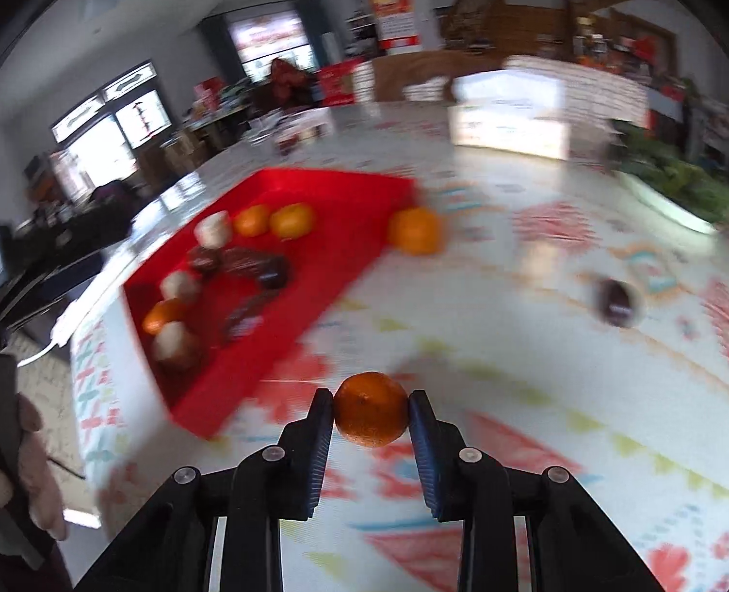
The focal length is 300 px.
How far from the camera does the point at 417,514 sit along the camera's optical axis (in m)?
0.102

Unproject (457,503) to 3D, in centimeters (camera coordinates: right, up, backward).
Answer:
(2.4, -5.3, -6.1)

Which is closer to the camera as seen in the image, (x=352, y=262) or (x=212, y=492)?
(x=212, y=492)

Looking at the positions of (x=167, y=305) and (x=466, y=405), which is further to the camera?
(x=167, y=305)

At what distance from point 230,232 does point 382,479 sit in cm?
27.9

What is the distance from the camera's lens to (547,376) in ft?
0.424

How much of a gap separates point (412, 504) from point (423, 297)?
12.1 cm

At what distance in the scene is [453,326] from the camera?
16.6cm

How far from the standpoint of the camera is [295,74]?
2766mm

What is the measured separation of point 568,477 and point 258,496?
0.084 metres

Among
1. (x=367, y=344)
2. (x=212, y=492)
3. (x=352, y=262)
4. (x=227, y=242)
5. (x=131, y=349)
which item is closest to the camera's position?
(x=212, y=492)

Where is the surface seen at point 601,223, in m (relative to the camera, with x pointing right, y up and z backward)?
(0.206, 0.069, -0.195)

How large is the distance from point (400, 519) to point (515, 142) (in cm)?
38.6

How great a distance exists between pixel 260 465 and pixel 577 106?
3.058ft

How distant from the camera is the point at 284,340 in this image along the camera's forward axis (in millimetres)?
171

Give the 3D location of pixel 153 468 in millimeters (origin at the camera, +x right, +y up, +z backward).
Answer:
(-146, -113, -139)

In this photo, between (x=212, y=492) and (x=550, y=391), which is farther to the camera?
(x=550, y=391)

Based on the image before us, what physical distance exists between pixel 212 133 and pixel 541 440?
15.509 ft

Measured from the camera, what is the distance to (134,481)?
0.434ft

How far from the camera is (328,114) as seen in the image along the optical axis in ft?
2.254

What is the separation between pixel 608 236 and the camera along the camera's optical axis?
18.4 cm

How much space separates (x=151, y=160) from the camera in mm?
3468

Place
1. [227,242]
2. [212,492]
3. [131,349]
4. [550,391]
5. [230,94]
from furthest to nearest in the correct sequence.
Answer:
1. [230,94]
2. [227,242]
3. [131,349]
4. [550,391]
5. [212,492]
